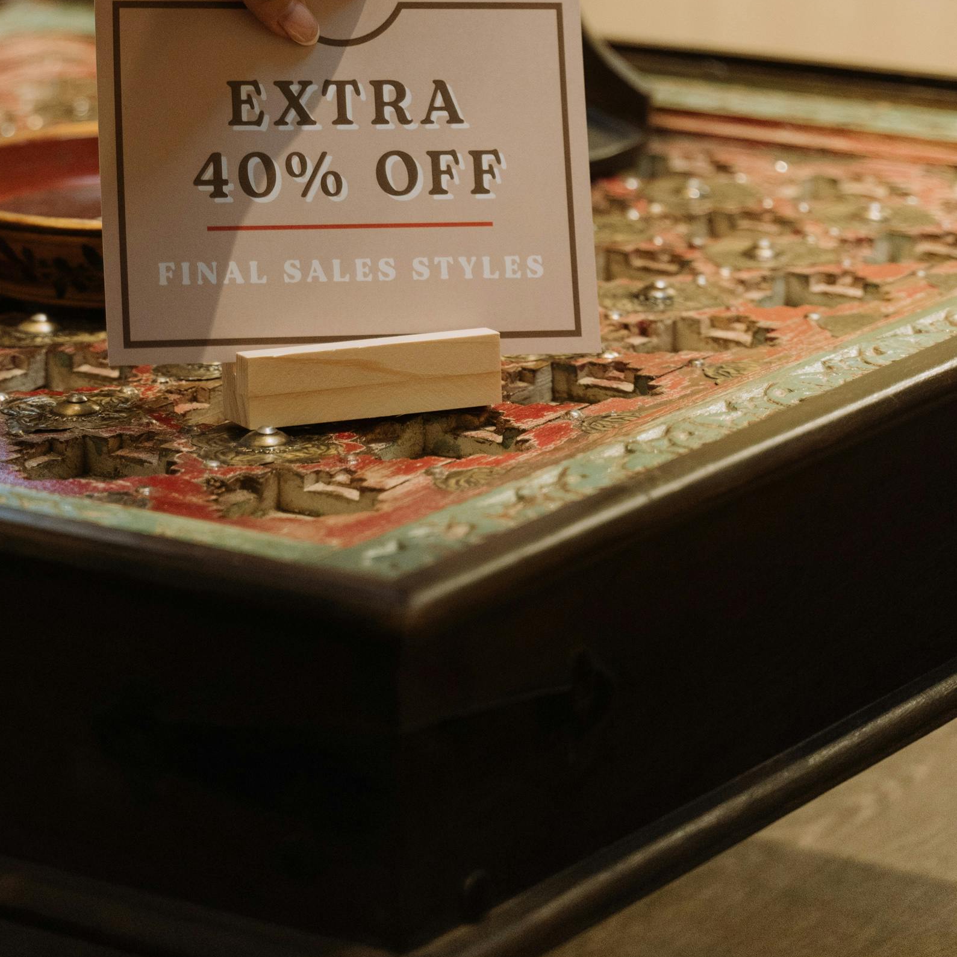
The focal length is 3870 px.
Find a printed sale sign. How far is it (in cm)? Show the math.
Location: (342, 170)
Edge pixels: (102, 174), (587, 166)
Apparent size = √((587 − 102)² + (174 − 166)²) = 485 px
Real size ≈ 17.9 cm
Distance from the camera = focal length × real size ÷ apparent size = 3870 × 17.9 ÷ 485 = 142.8 cm
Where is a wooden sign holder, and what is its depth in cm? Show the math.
Location: (364, 379)
Edge pixels: (224, 392), (498, 364)
Apparent size = √((498 − 224)² + (392 − 364)²) = 275 px
Real size ≈ 10.0 cm
Distance from the camera = focal length × real size ÷ apparent size = 3870 × 10.0 ÷ 275 = 140.7 cm
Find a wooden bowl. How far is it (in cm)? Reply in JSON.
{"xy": [22, 215], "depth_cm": 155.4}
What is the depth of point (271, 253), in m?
1.425
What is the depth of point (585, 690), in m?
1.287
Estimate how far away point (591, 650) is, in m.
1.289
